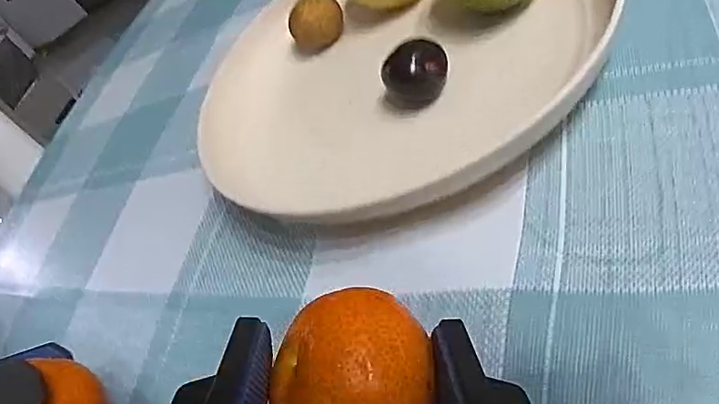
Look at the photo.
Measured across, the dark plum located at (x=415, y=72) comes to 2.6 centimeters.
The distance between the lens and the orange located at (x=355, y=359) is 10.9 centimeters.
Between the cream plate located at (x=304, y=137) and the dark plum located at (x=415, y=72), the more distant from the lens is the cream plate.
